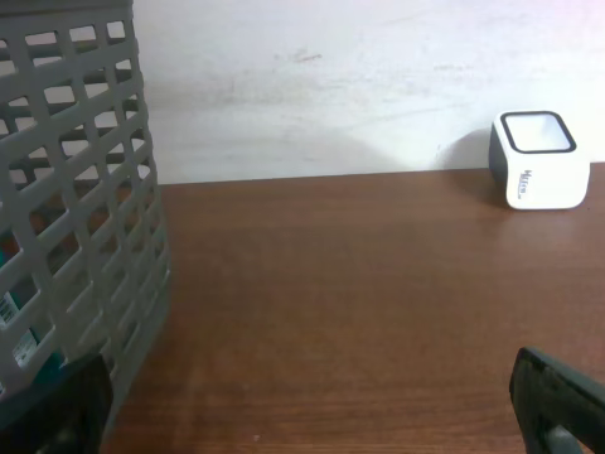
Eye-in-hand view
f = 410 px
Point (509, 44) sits 52.0 cm from the camera.
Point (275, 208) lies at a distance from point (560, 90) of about 41.9 cm.
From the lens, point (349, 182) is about 59.4 cm away.
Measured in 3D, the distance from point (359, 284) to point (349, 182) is 23.8 cm.
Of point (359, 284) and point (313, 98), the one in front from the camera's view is point (359, 284).
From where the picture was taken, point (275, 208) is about 54.3 cm away.
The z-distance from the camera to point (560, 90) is 54.3 cm.
